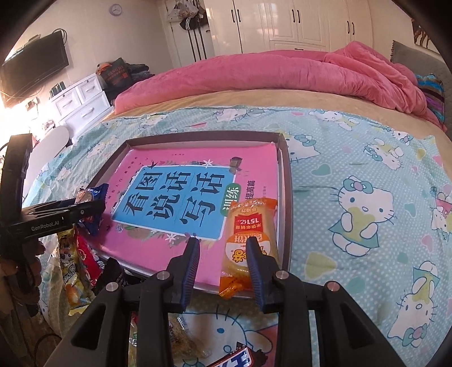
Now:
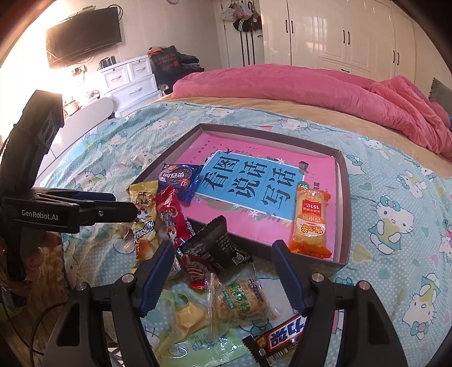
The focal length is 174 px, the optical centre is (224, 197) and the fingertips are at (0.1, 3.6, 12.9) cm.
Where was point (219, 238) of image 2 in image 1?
[117, 279]
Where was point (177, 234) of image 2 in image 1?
[91, 276]
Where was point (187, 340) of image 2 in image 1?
out of view
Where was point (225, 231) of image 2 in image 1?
[120, 271]
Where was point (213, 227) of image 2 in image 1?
[111, 268]
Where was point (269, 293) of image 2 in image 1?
[193, 331]
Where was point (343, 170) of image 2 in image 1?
[285, 156]
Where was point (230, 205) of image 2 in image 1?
[148, 230]
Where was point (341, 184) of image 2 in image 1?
[284, 176]
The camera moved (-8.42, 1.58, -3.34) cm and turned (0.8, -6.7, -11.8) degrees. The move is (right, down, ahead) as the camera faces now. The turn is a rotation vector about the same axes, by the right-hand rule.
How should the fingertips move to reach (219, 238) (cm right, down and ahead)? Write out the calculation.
In image 1: (117, 279)
Lens distortion: too large to triangulate
Depth by eye ≈ 15.3 cm
Right of the camera = (x - centre x) * depth / focal length = (219 - 224) * 15.3 / 174 = -0.4 cm
Down from the camera = (y - centre y) * depth / focal length = (238 - 197) * 15.3 / 174 = 3.6 cm
Offset = (right, down, depth) - fingertips = (-0.4, 3.6, 15.3) - (0.1, 3.6, 12.9) = (-0.5, 0.0, 2.4) cm
Is that point where the fingertips would close? no
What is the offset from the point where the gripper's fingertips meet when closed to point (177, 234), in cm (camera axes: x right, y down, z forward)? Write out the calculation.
In image 1: (91, 276)
Lens distortion: too large to triangulate
Depth by eye ≈ 16.9 cm
Right of the camera ≈ -4.7 cm
Down from the camera ≈ 3.7 cm
Offset = (right, down, depth) - fingertips = (-4.7, 3.7, 16.9) - (0.1, 3.6, 12.9) = (-4.8, 0.1, 4.0) cm
Is that point where the fingertips would close? no
